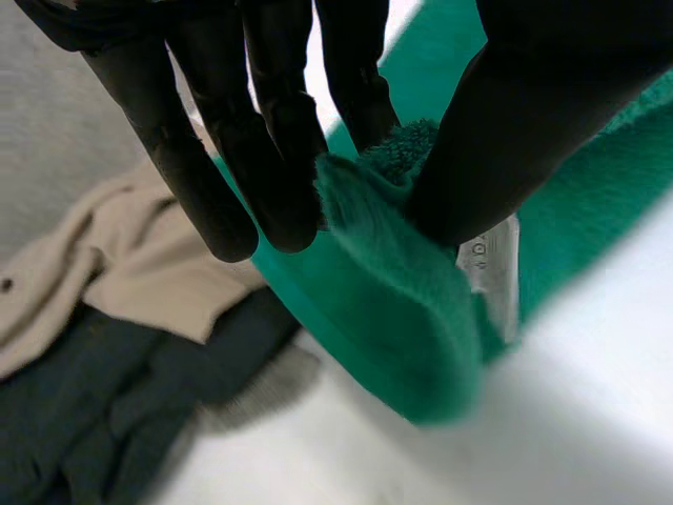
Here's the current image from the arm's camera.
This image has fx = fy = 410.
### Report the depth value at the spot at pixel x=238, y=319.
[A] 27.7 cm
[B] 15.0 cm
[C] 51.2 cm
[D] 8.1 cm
A

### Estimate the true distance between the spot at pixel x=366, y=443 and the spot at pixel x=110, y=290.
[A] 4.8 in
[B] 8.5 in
B

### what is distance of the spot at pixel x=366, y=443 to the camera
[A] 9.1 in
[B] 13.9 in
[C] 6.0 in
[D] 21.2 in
A

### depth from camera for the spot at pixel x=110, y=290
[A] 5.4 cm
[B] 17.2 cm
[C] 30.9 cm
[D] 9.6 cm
C

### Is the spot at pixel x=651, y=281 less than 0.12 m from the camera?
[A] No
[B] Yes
A

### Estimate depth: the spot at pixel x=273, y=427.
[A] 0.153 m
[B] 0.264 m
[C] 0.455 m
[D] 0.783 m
B

